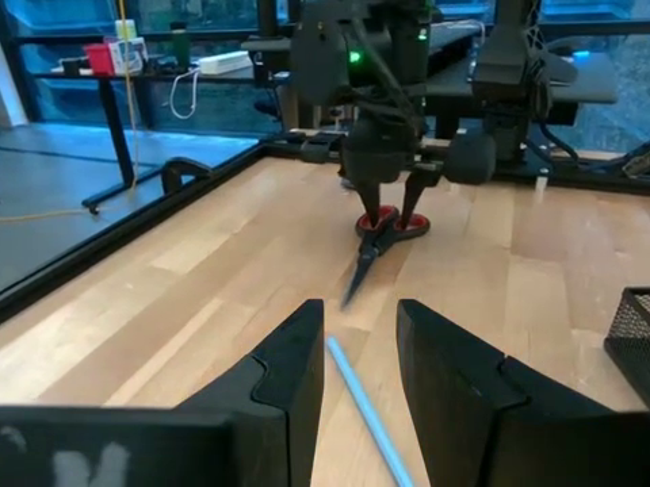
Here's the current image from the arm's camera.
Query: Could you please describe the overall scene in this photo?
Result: A robot workspace with a light wooden tabletop is seen from between two dark gripper fingers. Another black robot arm across the table is at the handles of a pair of scissors, with a thin blue stick-like object nearer the camera and part of a mesh container at the right. Behind the table are a grey floor, dark furniture and large windows or glass panels with a bluish look.
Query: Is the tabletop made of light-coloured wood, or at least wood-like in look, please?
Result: Yes, it looks like light wood.
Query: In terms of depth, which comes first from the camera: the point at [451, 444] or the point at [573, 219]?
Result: The point at [451, 444].
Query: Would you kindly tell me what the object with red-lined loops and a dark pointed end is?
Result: It is a pair of scissors.
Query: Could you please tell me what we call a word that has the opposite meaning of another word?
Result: An antonym.
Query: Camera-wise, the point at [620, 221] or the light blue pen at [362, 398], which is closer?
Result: The light blue pen at [362, 398].
